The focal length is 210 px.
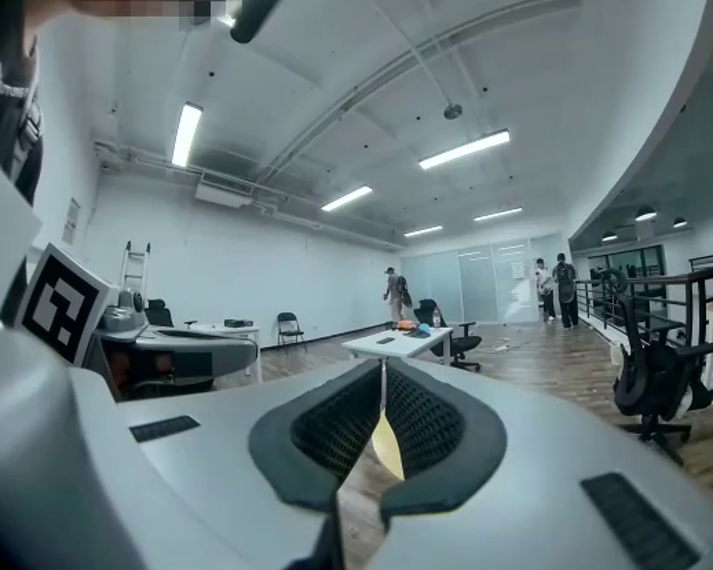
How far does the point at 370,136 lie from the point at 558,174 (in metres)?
4.725

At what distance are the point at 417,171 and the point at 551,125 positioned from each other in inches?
109.25

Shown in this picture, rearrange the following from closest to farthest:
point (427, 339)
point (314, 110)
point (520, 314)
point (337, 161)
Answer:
1. point (427, 339)
2. point (314, 110)
3. point (337, 161)
4. point (520, 314)

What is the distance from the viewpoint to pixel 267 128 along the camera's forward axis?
2.407 meters

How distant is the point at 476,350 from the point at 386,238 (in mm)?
4540

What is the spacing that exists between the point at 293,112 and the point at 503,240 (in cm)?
582.0

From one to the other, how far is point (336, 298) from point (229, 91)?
189.79 inches

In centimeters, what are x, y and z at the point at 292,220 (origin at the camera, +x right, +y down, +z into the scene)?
(-143.7, -138.1, 440.7)

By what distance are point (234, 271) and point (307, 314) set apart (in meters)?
1.911

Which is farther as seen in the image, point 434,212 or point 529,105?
point 434,212

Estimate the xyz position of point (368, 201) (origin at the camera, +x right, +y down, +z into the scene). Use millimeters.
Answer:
(297, -2346, 5551)

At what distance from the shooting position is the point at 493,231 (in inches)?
199.58

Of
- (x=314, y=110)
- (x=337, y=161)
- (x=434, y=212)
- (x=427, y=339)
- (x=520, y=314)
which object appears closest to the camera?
(x=427, y=339)

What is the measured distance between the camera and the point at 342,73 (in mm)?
1598

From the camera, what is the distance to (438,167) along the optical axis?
373.0 cm

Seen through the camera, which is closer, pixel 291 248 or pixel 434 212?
pixel 291 248

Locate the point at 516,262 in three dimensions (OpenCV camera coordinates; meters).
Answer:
(4.356, -0.517, 4.660)

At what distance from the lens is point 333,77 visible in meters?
1.652

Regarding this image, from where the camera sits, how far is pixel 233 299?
3914mm

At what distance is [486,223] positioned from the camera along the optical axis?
17.027 ft

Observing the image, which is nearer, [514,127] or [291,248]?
[514,127]

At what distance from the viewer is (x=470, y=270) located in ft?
18.385

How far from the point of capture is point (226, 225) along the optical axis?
3.813 meters
